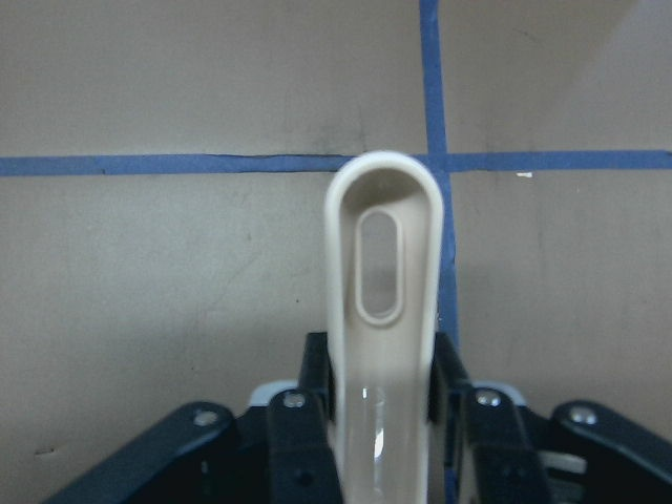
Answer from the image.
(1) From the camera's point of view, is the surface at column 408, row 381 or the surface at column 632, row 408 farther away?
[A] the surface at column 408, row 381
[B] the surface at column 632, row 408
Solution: B
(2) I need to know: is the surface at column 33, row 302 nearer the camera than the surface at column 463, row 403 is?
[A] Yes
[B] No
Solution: B
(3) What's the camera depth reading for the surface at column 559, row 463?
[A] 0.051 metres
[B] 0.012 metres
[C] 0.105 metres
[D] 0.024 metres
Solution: C
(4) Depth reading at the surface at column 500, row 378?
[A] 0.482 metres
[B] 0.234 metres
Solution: B
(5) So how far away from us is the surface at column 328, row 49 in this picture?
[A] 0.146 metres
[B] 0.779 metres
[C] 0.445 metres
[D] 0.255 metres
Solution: D
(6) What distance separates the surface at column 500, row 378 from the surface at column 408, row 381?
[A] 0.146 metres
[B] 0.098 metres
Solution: B
